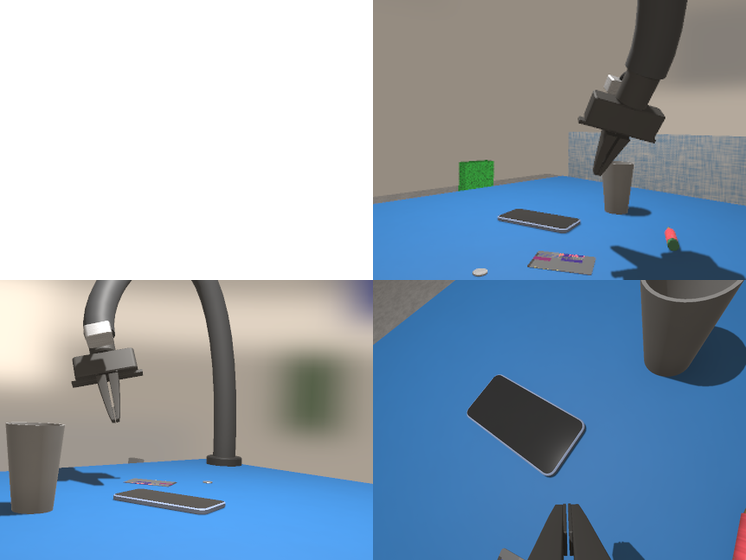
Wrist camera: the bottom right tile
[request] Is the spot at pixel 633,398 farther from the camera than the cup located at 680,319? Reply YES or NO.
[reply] YES
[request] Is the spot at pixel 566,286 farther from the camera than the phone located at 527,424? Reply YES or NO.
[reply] YES
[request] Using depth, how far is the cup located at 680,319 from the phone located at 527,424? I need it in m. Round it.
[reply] 0.18
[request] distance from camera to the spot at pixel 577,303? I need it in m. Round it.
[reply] 0.34
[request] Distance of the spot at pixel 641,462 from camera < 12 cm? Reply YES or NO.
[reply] NO
